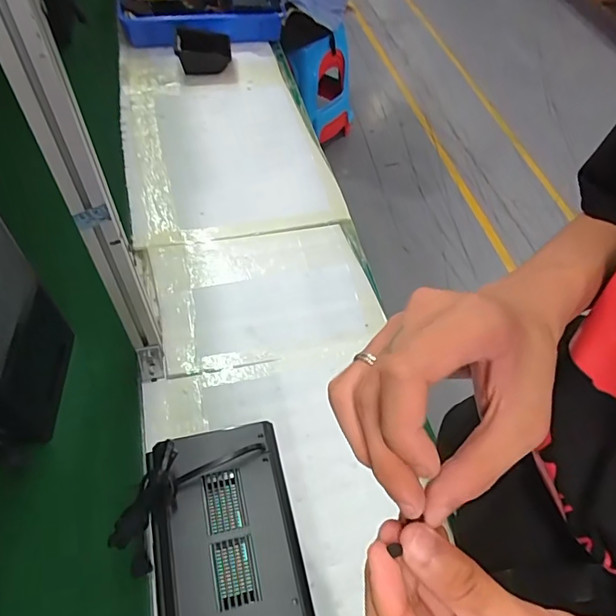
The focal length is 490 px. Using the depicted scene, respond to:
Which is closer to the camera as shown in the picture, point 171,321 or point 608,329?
point 608,329

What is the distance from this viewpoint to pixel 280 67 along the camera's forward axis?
127.8 cm

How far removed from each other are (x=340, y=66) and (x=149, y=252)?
1665 mm

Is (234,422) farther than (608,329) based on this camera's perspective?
Yes

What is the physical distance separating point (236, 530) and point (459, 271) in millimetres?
1861

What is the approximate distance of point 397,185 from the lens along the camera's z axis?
2.212 meters

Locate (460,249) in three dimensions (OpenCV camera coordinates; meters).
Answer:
(0.673, -0.260, 2.182)

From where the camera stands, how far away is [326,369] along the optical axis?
0.813 m

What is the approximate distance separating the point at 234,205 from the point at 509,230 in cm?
148.4

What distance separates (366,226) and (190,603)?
1730mm

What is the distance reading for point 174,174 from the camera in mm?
1068

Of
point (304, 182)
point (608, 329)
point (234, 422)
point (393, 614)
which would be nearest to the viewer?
point (393, 614)

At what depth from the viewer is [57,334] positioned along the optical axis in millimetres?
739

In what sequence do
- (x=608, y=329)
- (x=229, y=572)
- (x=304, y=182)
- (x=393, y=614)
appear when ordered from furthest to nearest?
(x=304, y=182) > (x=229, y=572) > (x=608, y=329) > (x=393, y=614)

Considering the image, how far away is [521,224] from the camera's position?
81.38 inches

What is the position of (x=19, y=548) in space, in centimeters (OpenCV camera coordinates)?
(-58.4, 48.8, 100.1)

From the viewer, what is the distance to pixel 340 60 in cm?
213.4

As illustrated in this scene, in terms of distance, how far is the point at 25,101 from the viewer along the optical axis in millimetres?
444

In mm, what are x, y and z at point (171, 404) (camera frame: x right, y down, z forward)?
(-211, 148, 763)

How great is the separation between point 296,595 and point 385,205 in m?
1.846

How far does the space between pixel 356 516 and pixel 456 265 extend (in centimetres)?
165.1

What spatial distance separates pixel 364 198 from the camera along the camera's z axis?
2095 mm

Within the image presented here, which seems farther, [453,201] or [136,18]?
[453,201]
